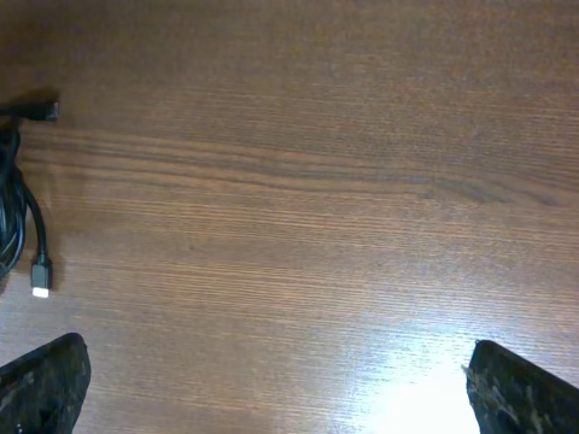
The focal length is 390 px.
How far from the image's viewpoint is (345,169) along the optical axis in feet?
0.988

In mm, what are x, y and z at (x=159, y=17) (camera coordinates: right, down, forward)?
(-100, -154, 298)

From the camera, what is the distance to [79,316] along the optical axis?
30.9 cm

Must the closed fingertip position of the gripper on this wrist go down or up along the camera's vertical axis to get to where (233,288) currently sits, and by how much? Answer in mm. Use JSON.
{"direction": "down", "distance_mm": 22}

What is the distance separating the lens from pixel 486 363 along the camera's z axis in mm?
89

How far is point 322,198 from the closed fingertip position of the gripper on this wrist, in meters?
0.215

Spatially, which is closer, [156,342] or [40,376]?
[40,376]

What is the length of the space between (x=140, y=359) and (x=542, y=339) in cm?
31.6

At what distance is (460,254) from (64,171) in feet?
1.035

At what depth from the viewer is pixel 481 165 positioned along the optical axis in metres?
0.300

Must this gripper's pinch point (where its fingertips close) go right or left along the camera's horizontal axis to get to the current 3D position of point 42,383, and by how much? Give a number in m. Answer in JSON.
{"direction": "left", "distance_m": 0.047}

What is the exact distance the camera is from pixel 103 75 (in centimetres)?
30.0

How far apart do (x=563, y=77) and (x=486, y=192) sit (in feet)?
0.338

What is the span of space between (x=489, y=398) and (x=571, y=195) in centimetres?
27.9

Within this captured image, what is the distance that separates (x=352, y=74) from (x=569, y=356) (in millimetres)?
275

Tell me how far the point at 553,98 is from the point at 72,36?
0.372 meters

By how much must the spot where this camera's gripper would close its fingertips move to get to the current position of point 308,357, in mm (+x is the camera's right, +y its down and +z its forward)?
(17, 76, 214)

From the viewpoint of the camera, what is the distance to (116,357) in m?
0.310

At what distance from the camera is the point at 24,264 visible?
307 millimetres

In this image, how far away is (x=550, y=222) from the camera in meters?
0.301

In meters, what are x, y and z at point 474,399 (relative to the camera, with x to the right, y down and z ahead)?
(0.044, 0.043, 0.093)

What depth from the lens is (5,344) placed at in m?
0.311

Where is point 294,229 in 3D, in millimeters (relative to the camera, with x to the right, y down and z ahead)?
(4, 10, 304)

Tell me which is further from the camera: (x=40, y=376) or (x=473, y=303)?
(x=473, y=303)
